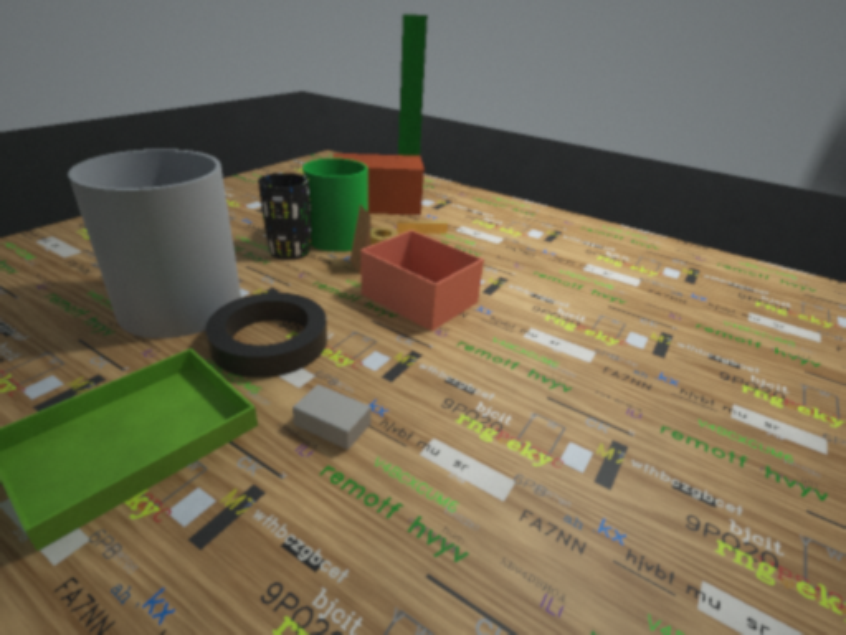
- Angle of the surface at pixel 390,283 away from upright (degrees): 0
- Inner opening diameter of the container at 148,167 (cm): 11.5
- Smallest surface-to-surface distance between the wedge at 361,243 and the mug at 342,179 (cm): 2.6
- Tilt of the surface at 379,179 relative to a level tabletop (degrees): 90
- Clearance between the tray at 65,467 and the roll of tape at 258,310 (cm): 1.4
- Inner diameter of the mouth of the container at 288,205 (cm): 5.5
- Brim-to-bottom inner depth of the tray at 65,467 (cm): 1.8
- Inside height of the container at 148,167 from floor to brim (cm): 14.5
